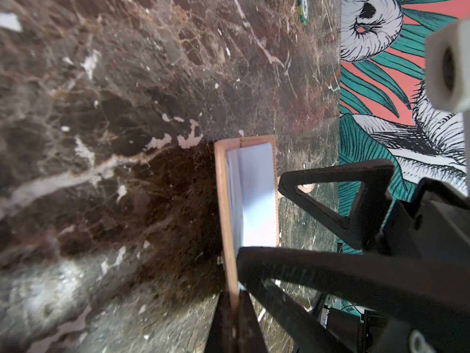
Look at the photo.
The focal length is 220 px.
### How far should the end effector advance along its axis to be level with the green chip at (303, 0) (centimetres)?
around 29.5cm

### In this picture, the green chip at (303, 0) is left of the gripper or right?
right

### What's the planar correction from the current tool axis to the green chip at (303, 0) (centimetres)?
right 9.6cm, up 14.8cm

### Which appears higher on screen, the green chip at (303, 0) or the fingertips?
the green chip at (303, 0)

